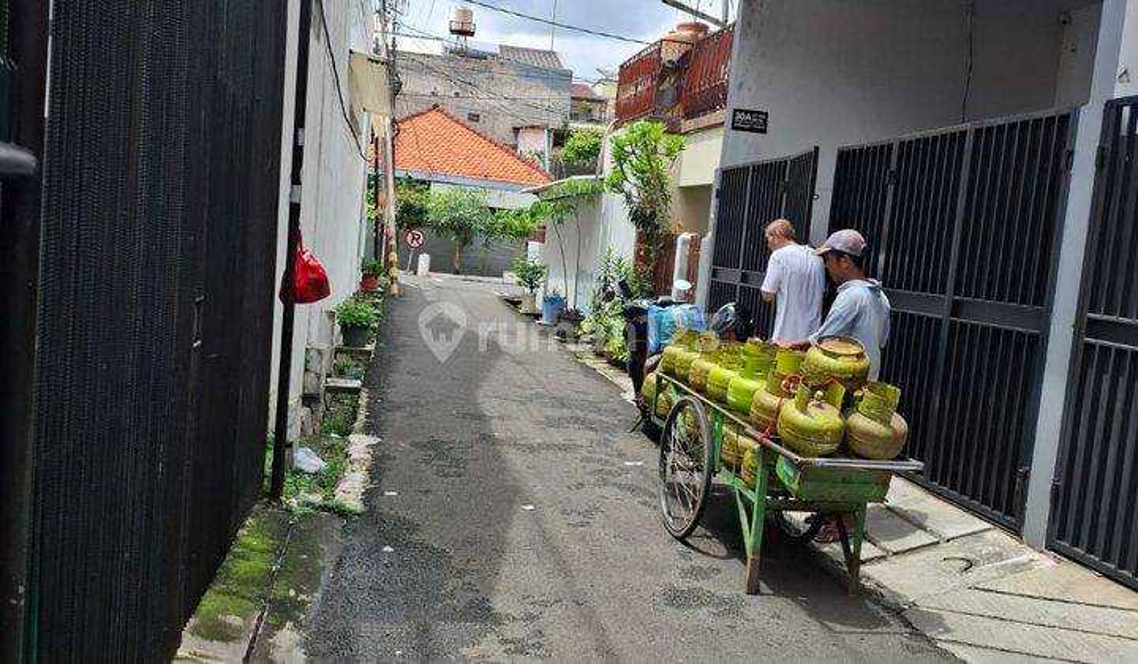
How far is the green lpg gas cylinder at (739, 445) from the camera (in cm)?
564.8
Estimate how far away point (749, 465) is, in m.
5.363
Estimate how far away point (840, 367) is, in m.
5.258
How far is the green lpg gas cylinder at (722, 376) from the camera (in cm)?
609.0
